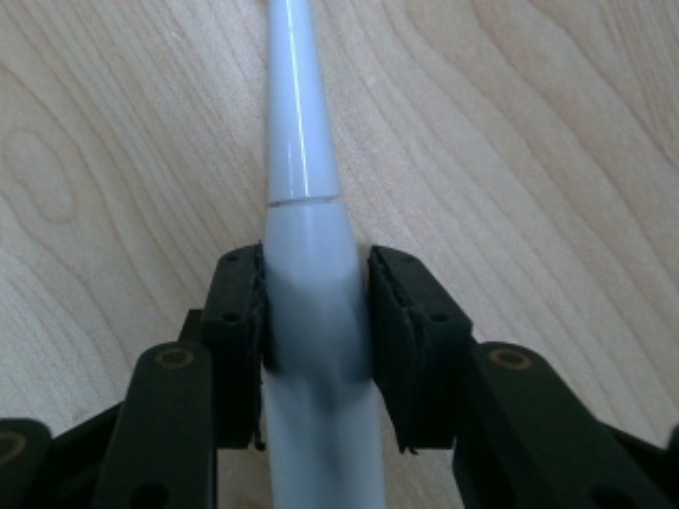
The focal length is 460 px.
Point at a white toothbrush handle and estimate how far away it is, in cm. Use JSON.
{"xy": [306, 213], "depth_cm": 8.3}
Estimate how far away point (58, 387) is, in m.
0.114
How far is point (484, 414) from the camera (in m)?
0.062
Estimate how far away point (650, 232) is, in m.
0.111
